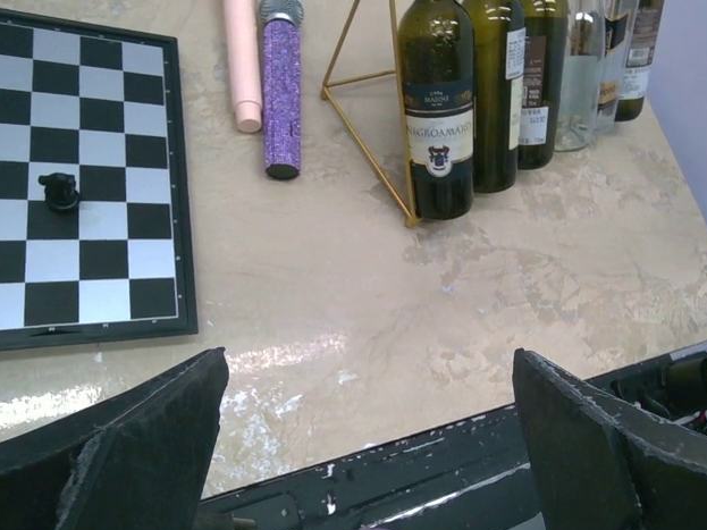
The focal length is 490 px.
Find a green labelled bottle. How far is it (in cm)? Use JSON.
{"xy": [436, 40], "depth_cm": 43.9}
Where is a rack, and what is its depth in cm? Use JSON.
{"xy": [406, 199], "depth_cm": 57.8}
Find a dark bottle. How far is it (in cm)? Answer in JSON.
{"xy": [543, 34], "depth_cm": 53.9}
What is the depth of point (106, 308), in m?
0.39
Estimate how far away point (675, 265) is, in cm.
75.4
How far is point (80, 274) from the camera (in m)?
0.39
